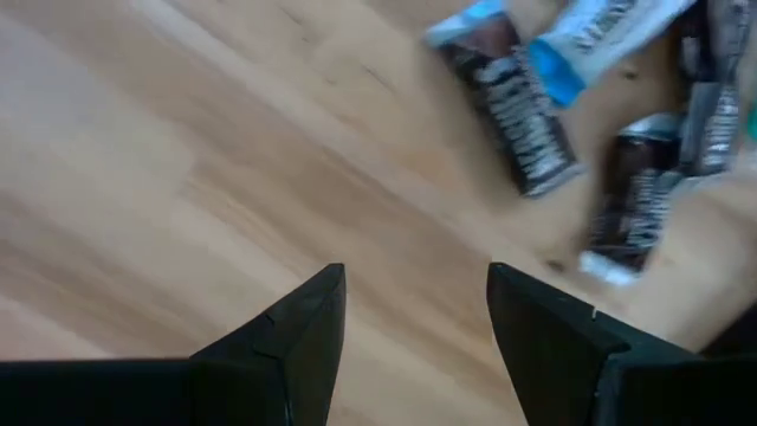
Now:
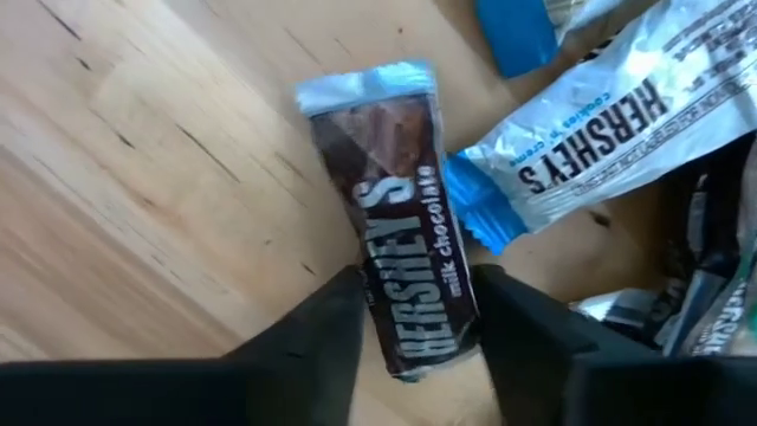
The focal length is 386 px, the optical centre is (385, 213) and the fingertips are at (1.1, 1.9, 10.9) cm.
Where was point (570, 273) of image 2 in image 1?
[618, 113]
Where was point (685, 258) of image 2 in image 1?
[686, 82]
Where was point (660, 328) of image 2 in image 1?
[682, 128]
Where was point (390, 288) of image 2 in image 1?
[508, 132]
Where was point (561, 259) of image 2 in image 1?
[609, 107]
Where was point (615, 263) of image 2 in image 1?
[646, 100]
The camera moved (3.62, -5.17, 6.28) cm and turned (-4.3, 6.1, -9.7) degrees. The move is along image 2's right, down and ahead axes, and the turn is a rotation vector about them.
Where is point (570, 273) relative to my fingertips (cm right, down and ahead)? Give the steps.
Same point in image 1: (618, 113)
Lens distortion: small
With the camera's turn undone = (618, 113) rotated by (4.3, -6.1, 9.7) degrees = (584, 124)
Shift in y = 124 - 273 = -149 px
Pixels from centre = 124 - 213 = -89 px
Depth = (focal length * move down - pixels from centre * move ahead) / shift = (386 * (-5.17) - (-89) * 6.28) / (-149) = (-1995.62 - (-558.92)) / (-149) = -1436.7 / (-149) = 9.6 cm
Right of the camera = (x - centre x) * depth / focal length = (570 - 385) * 9.6 / 386 = 4.6 cm
Down from the camera = (y - centre y) * depth / focal length = (273 - 213) * 9.6 / 386 = 1.5 cm
From the fingertips = (right, down, depth) - fingertips = (4.6, 1.5, 9.6) - (1.1, 1.9, 10.9) = (3.5, -0.4, -1.3) cm
Would the fingertips close on that exact spot? maybe
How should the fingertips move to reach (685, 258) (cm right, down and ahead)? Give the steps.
Same point in image 1: (686, 82)
Lens distortion: small
With the camera's turn undone = (686, 82) rotated by (4.3, -6.1, 9.7) degrees = (649, 107)
Shift in y = 107 - 258 = -151 px
Pixels from centre = 107 - 213 = -106 px
Depth = (focal length * move down - pixels from centre * move ahead) / shift = (386 * (-5.17) - (-106) * 6.28) / (-151) = (-1995.62 - (-665.68)) / (-151) = -1329.94 / (-151) = 8.8 cm
Right of the camera = (x - centre x) * depth / focal length = (685 - 385) * 8.8 / 386 = 6.8 cm
Down from the camera = (y - centre y) * depth / focal length = (258 - 213) * 8.8 / 386 = 1.0 cm
From the fingertips = (right, down, depth) - fingertips = (6.8, 1.0, 8.8) - (1.1, 1.9, 10.9) = (5.7, -0.9, -2.1) cm
Would the fingertips close on that exact spot? no
